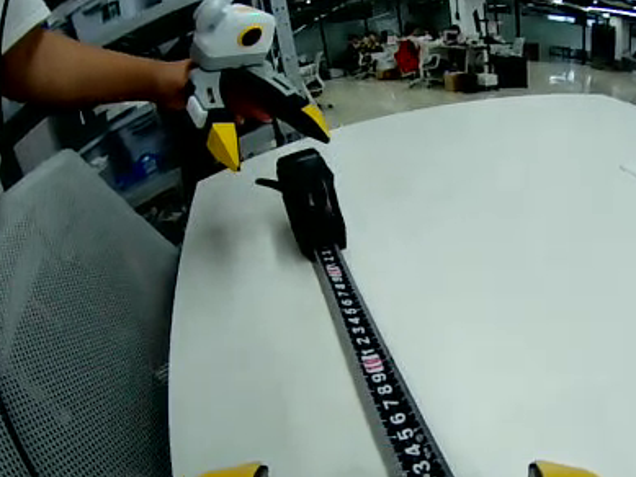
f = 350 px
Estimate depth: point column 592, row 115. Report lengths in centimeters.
Approx. 55.9 cm
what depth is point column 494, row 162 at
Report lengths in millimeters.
Approx. 401 mm
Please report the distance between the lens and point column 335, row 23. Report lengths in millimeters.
Approx. 5429 mm
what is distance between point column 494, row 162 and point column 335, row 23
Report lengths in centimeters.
Approx. 631.7 cm
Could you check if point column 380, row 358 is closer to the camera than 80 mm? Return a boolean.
False
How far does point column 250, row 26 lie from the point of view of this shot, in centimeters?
Approx. 29.5 cm
